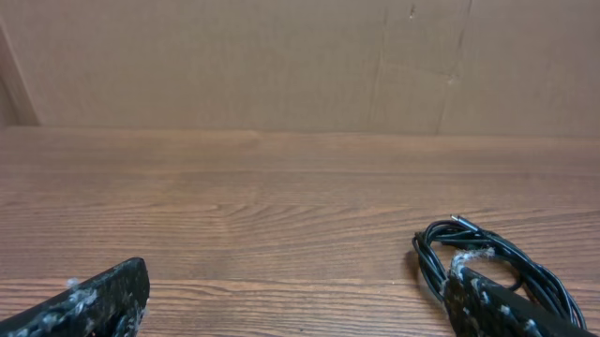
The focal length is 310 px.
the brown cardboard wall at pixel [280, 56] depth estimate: 54.2 centimeters.
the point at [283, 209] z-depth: 39.5 centimeters.
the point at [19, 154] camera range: 50.5 centimeters.
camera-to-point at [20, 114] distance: 58.5 centimeters.
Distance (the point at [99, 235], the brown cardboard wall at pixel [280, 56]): 39.1 centimeters.
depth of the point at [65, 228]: 35.4 centimeters.
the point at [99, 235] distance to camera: 34.6 centimeters.
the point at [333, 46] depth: 53.6 centimeters.
